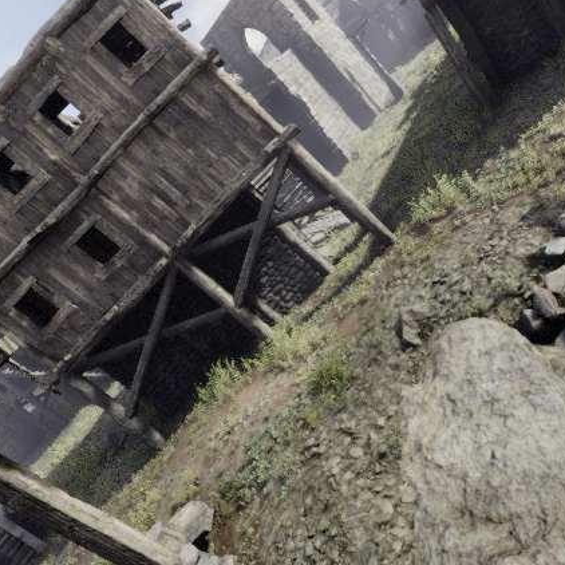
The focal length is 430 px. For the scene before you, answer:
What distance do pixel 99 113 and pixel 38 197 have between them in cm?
277

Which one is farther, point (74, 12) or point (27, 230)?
point (27, 230)

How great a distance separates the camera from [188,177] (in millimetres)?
12151

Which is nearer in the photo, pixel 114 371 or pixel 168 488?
pixel 168 488

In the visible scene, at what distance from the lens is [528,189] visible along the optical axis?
28.6 feet

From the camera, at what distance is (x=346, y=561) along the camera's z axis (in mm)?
5508

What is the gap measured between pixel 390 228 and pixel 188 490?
935cm

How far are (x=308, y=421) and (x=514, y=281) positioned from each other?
4782 mm

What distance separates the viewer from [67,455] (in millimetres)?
25407

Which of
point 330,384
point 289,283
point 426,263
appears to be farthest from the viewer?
point 289,283

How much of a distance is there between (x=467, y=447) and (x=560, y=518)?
5.24 ft

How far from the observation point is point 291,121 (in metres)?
29.0

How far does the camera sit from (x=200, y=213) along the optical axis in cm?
1241

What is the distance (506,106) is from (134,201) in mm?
11696

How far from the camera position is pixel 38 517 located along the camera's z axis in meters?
5.57

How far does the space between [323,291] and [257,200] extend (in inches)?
150

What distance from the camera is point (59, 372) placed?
1320 cm

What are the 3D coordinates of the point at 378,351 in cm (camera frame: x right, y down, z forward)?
(220, 154, 949)

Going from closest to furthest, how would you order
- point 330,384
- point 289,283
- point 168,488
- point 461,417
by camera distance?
point 461,417
point 330,384
point 168,488
point 289,283

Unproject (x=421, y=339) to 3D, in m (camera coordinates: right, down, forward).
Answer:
(2.92, 1.18, 8.68)

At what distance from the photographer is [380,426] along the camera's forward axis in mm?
7463

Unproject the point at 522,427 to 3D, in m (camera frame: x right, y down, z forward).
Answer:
(3.08, 1.85, 5.19)

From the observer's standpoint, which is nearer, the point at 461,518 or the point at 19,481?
the point at 461,518
